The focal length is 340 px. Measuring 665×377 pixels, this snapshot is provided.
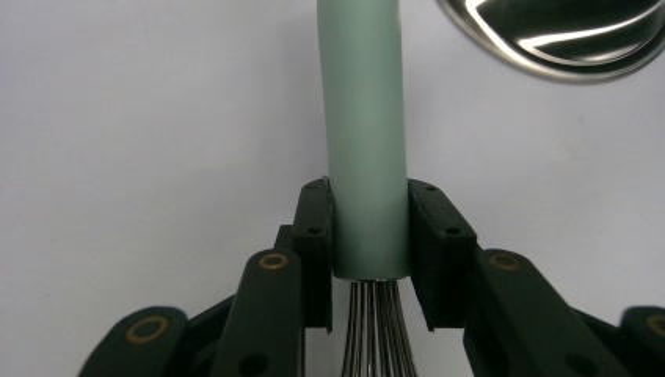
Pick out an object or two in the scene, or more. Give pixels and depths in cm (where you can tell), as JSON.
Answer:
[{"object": "wires", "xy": [374, 330]}, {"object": "green handle", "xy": [364, 118], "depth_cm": 8.4}]

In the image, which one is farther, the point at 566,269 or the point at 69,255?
the point at 566,269

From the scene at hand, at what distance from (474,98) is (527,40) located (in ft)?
0.133

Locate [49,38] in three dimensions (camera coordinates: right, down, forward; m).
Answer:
(-0.114, -0.060, 0.136)

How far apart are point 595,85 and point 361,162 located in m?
0.150

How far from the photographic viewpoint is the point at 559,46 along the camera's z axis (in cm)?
16.1

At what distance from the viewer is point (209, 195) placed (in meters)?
0.132

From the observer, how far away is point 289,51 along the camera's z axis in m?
0.148

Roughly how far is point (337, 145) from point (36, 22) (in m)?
0.142

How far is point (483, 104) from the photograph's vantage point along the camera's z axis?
154 mm

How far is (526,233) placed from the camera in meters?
0.145

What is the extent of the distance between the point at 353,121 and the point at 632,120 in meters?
0.160

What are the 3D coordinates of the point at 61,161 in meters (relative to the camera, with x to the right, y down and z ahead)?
(-0.102, -0.011, 0.127)

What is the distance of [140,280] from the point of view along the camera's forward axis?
12.3cm

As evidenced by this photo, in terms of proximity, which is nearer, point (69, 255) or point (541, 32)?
point (69, 255)

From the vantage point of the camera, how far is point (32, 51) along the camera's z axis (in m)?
0.134

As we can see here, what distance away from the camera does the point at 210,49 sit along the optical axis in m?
0.143

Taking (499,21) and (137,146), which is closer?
(137,146)
